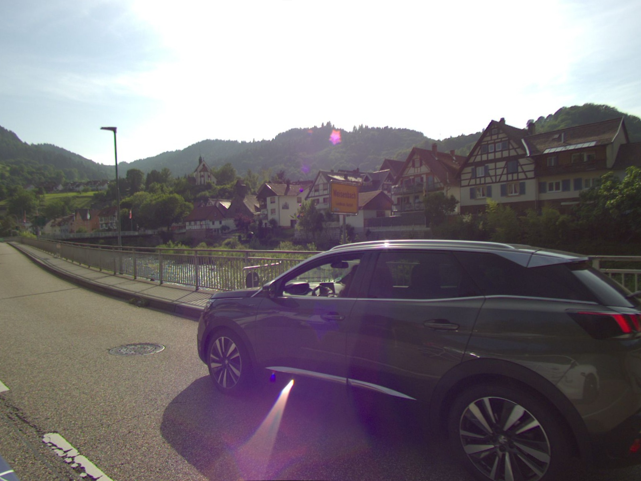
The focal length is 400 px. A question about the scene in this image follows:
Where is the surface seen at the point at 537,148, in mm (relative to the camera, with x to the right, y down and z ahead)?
(24538, -10160, 47455)

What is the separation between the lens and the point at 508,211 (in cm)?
4255

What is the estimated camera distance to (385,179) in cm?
7886

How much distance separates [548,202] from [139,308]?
1857 inches

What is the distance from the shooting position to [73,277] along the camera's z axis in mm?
17352

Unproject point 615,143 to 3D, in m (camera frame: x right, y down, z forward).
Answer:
(29.31, -9.43, 42.36)

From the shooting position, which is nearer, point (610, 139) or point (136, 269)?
point (136, 269)

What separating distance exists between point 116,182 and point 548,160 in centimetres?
4550

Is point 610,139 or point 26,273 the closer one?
point 26,273

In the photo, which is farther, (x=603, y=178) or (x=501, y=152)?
(x=501, y=152)

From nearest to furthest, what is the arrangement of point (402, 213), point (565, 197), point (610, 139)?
point (610, 139) < point (565, 197) < point (402, 213)

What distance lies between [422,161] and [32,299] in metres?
55.9

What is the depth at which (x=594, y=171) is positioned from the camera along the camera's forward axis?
4215 cm

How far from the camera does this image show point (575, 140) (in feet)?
148

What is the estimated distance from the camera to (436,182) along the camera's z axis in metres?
60.0

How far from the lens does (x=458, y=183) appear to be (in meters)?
53.7

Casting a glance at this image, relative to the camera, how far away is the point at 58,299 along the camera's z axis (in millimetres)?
11924

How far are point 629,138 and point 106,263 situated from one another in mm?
51931

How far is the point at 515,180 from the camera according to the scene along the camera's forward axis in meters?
48.5

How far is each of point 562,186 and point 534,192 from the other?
2.67 m

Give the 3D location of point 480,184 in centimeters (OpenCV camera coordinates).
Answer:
(1979, -675, 5136)

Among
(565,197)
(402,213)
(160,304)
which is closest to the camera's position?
(160,304)

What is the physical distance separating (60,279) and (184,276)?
990 centimetres
